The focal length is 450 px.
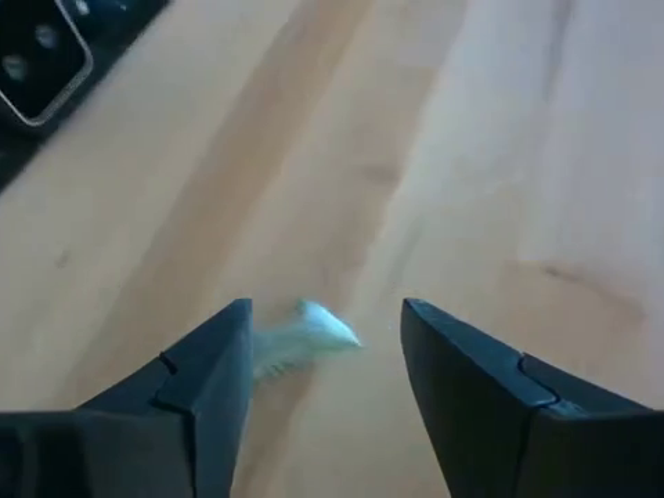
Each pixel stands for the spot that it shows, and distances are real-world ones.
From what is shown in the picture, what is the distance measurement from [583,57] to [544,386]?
0.190m

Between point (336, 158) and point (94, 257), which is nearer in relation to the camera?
point (94, 257)

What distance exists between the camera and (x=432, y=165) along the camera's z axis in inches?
6.91

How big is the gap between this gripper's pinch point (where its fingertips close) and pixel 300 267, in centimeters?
4.7

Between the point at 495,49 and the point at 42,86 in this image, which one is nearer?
the point at 42,86

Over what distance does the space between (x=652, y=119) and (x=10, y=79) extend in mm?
245

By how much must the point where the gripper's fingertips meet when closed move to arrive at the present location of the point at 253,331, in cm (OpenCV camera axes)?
(-2.6, 0.8, 3.2)

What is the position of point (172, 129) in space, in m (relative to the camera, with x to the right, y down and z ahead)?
(-0.066, -0.049, 0.181)

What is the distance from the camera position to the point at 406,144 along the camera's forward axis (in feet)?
0.591

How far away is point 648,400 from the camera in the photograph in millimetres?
137

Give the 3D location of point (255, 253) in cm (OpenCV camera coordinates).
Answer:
(-2.7, 0.2, 15.5)

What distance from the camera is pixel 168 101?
0.618 feet

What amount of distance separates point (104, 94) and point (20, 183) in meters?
0.053

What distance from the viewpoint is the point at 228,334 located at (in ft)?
0.271

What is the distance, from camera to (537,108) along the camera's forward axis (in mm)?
191

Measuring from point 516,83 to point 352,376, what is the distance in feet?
0.473

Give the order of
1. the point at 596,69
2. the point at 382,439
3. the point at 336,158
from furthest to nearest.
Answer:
the point at 596,69
the point at 336,158
the point at 382,439

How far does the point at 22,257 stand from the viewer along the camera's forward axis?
151mm

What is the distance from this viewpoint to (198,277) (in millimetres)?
150

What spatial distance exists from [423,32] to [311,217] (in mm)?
114

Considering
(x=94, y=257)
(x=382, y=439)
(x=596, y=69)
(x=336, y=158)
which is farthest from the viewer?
(x=596, y=69)

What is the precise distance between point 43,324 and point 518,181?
0.174 m

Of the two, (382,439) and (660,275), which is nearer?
(382,439)

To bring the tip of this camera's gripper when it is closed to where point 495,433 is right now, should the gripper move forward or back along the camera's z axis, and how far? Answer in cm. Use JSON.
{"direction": "back", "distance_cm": 3.8}

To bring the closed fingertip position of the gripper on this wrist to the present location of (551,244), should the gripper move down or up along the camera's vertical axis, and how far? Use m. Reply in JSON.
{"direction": "up", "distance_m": 0.020}

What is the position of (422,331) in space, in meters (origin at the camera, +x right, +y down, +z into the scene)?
(0.019, 0.017, 0.096)

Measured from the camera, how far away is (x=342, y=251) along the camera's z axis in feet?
0.515
